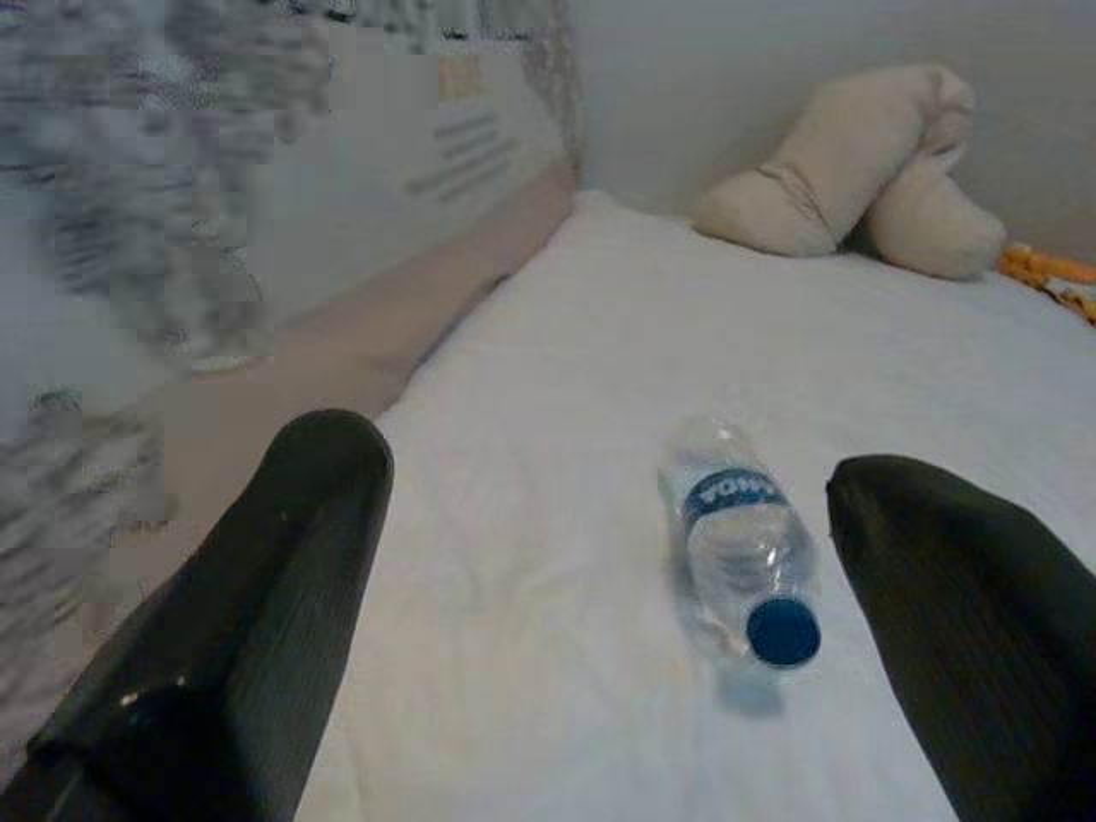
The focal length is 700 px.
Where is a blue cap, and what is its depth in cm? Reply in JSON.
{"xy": [781, 629], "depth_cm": 30.5}
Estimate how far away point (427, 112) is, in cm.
65.9
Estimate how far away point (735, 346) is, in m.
0.730
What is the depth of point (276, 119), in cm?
43.8
